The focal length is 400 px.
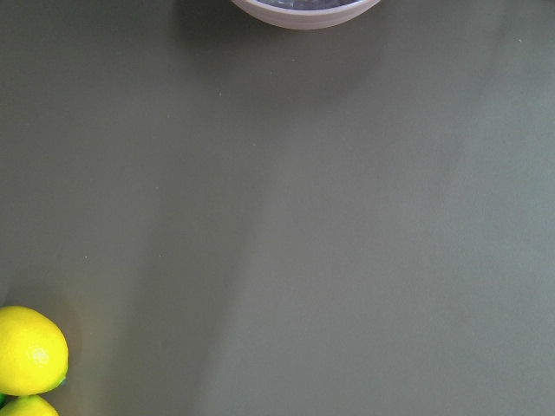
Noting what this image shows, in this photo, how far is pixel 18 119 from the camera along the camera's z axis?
0.393 m

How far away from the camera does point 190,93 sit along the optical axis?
38.8cm

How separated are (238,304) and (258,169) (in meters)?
0.132

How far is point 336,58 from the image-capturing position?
385 millimetres

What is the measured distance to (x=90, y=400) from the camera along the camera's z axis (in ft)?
1.279

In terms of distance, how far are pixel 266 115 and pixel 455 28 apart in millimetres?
199

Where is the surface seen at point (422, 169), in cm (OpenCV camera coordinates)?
(13.7, -3.6, 38.2)

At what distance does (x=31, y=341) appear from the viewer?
35.0cm

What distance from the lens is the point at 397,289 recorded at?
382 mm

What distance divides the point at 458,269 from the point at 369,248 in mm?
86

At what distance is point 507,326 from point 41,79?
510 millimetres

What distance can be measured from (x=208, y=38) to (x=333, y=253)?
0.240 metres

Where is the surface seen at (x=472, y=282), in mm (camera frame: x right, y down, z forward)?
(184, 72, 380)

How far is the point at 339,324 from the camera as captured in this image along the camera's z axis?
38.4 centimetres

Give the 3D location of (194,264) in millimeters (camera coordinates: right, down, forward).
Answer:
(-81, 56, 388)

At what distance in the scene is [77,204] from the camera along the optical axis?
39.1 centimetres

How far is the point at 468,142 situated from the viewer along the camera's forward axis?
0.381m

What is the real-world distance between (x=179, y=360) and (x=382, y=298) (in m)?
0.204
